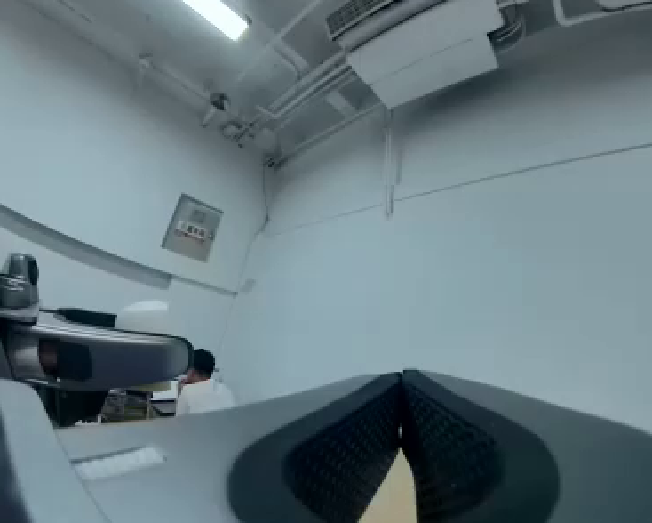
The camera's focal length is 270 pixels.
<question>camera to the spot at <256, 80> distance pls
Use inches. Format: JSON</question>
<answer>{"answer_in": 80.9}</answer>
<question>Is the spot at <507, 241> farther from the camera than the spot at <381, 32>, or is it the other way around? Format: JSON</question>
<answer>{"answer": "spot at <381, 32>"}</answer>
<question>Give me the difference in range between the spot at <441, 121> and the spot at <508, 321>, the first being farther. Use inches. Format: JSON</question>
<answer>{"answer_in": 23.5}</answer>
